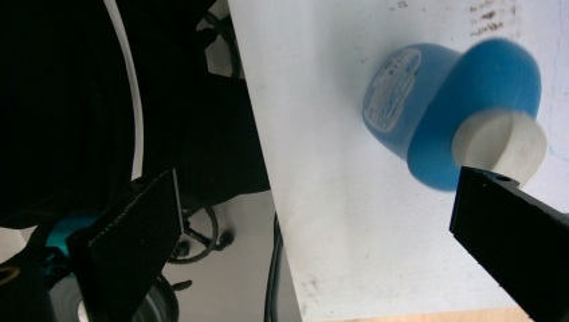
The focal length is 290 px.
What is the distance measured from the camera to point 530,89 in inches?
5.20

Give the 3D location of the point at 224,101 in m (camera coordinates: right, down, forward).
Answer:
(-0.090, -0.090, 0.444)

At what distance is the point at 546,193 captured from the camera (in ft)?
1.056

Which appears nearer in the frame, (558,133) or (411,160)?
(411,160)

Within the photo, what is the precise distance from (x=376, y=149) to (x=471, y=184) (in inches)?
9.32

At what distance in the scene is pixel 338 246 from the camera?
36.3 centimetres

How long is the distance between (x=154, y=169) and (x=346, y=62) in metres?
0.290

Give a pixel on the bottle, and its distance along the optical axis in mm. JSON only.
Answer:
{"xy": [431, 113], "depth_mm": 149}

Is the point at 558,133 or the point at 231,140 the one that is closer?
the point at 558,133

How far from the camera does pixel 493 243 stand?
3.12 inches

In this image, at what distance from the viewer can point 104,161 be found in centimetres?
35.5

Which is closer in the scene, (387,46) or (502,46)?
(502,46)

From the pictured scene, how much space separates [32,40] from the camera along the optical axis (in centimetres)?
28.2

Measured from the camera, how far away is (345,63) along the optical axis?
29.4cm

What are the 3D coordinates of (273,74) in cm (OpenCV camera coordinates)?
(-1.1, -8.9, 30.3)

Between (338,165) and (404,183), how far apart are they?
0.254 feet

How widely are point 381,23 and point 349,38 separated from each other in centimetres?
3.3

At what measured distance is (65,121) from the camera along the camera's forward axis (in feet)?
1.011
